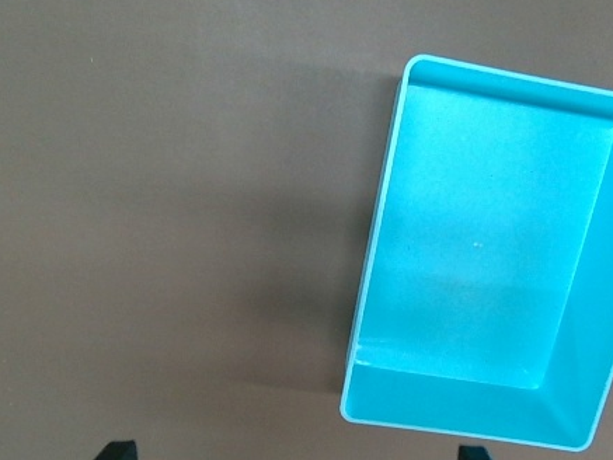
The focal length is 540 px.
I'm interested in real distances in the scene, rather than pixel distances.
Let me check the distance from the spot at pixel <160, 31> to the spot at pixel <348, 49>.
About 173 mm apart.
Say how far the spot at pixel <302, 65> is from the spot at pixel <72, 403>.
Roughly 433 mm.
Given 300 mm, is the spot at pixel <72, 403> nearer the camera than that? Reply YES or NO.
NO.
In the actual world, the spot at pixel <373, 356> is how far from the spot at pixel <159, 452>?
My estimate is 266 mm.
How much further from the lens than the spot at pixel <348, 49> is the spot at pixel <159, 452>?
I'd say 93 mm.
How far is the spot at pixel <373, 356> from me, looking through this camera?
About 579 mm.
